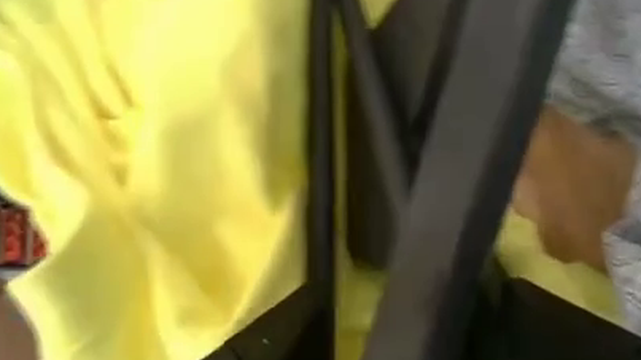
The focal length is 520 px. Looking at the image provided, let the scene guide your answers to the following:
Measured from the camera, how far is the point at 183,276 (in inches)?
5.58

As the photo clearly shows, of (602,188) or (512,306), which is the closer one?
(512,306)

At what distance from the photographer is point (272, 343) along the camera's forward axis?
72 millimetres

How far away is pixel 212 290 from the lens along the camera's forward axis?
139mm

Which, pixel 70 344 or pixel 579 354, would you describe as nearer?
pixel 579 354

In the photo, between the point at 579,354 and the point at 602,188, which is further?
the point at 602,188

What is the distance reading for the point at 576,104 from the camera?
0.454 feet

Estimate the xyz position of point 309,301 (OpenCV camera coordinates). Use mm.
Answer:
(-2, 21, 88)

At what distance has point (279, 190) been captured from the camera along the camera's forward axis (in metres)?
0.14

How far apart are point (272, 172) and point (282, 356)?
7.4cm

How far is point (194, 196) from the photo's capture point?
14.4cm

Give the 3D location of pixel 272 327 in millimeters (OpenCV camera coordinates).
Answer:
(-7, 22, 78)

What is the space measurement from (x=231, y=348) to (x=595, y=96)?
11.6 cm

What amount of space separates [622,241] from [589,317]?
0.168ft

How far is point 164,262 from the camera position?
144 millimetres

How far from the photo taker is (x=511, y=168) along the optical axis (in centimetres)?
8.2

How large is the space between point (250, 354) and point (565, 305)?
54 millimetres

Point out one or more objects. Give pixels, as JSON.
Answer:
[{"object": "hanger bar", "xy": [415, 228]}]
